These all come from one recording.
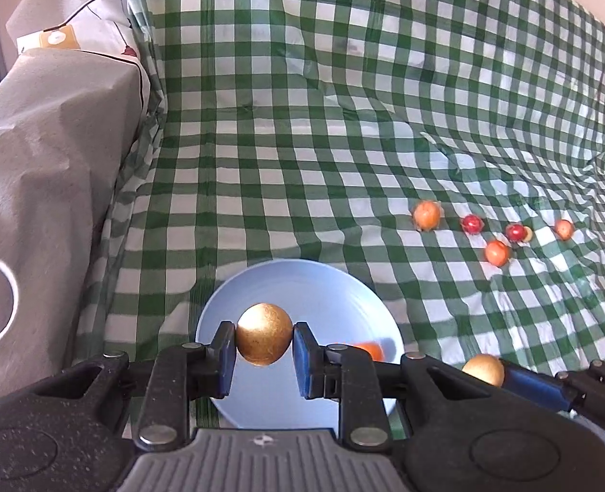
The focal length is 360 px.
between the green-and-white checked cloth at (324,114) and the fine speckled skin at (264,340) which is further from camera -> The green-and-white checked cloth
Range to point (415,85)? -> 61.6 cm
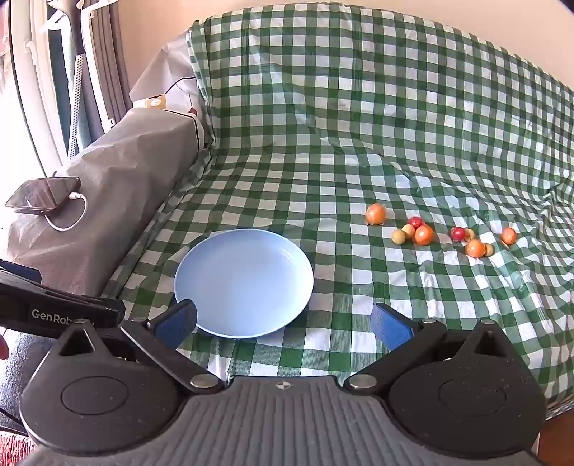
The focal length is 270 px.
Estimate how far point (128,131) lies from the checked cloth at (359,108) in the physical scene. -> 54.6 cm
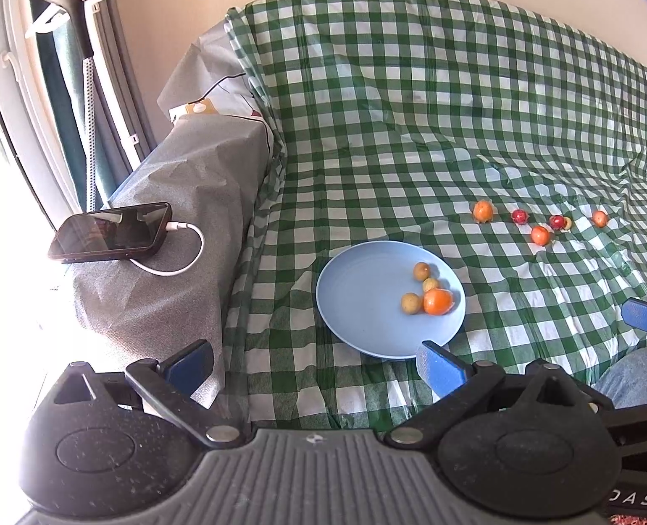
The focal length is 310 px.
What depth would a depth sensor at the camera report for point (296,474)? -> 4.8 cm
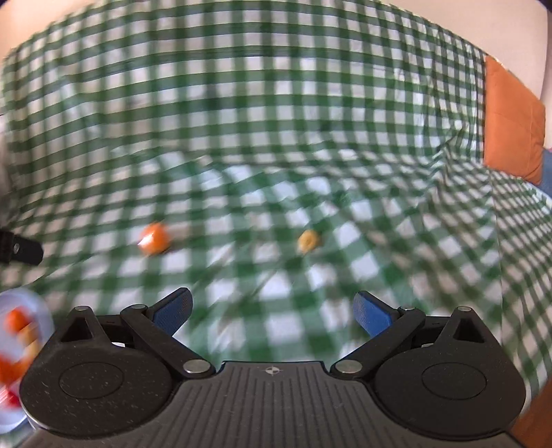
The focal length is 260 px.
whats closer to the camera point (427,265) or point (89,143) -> Point (427,265)
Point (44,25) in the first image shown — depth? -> 40.5 cm
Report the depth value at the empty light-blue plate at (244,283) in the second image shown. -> 38.3 cm
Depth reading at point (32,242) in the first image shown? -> 21.3 cm
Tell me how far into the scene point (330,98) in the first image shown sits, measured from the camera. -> 57.2 cm
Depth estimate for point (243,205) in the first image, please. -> 45.2 cm
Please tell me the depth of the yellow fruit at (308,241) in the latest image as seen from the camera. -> 33.7 cm
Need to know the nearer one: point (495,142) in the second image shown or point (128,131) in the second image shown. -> Point (128,131) in the second image shown
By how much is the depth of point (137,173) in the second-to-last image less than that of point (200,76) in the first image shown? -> 14.4 cm
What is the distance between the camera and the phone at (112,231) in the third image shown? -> 28.1 cm
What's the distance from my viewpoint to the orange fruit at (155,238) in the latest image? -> 30.5 cm
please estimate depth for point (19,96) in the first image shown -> 26.4 cm
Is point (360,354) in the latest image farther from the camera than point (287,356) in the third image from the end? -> No
